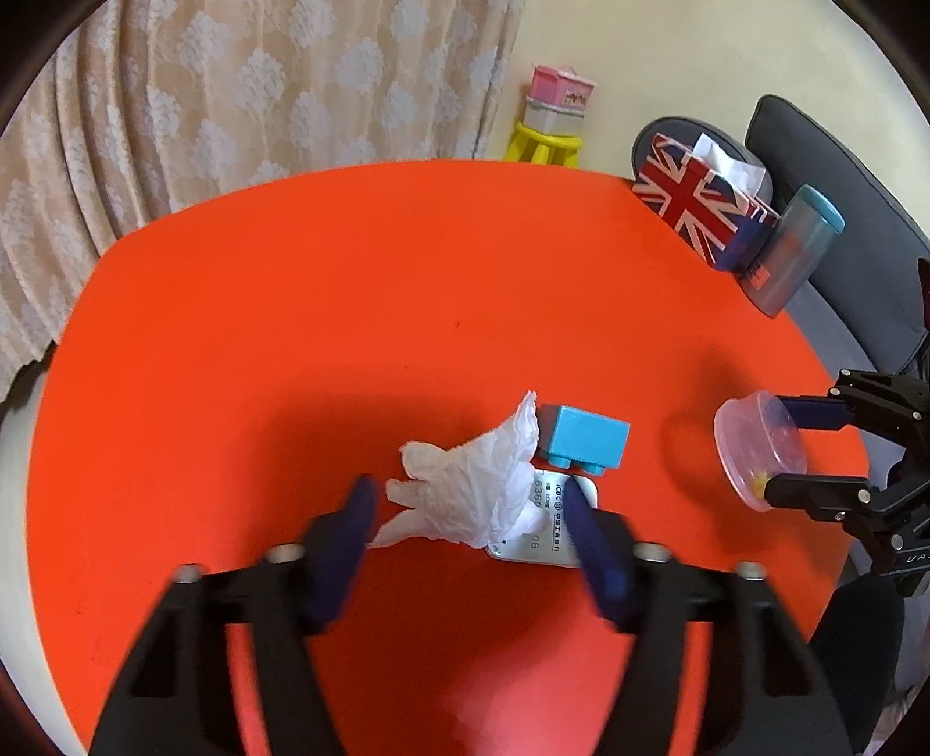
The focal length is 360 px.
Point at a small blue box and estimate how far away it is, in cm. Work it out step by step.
Pixel: (579, 437)
Endpoints: (571, 463), (586, 411)
Apparent size = √((586 − 571)² + (463 − 411)²) = 54 px
True size ≈ 2.1 cm
Distance = focal length × true size / apparent size = 360 × 2.1 / 54 = 14.0 cm
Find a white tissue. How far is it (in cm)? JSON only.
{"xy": [469, 492], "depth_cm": 10.7}
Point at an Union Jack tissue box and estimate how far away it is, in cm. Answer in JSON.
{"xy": [728, 224], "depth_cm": 27.3}
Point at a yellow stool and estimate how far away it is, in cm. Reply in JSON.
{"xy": [553, 150], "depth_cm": 117.9}
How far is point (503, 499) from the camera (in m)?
0.105
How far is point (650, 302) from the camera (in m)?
0.244
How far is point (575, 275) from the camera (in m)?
0.242
